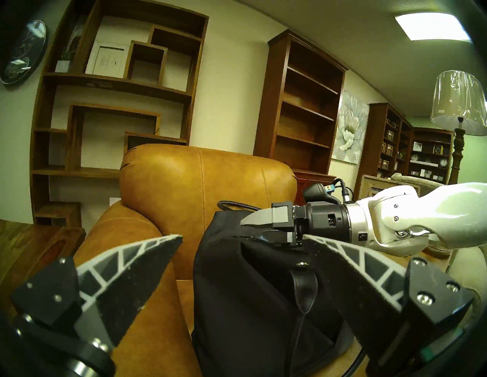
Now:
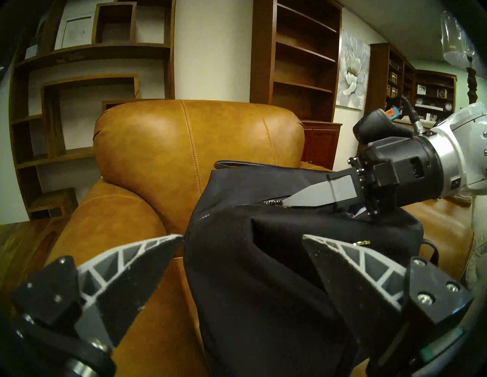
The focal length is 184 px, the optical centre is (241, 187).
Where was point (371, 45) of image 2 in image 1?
[370, 104]
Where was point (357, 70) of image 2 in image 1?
[354, 128]
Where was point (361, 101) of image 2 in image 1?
[357, 156]
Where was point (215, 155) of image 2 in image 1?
[220, 196]
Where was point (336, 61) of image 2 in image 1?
[335, 120]
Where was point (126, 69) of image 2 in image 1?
[150, 107]
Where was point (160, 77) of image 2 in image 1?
[178, 119]
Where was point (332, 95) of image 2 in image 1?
[329, 150]
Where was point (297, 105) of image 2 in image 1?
[296, 157]
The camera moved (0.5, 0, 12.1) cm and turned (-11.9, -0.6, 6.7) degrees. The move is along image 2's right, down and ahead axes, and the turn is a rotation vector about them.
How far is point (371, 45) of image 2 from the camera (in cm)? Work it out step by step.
Match in image 1: (370, 104)
Lens distortion: too large to triangulate
Depth by eye ~ 231.8 cm
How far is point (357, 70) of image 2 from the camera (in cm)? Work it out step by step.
Match in image 1: (354, 128)
Lens distortion: too large to triangulate
Depth by eye ~ 233.3 cm
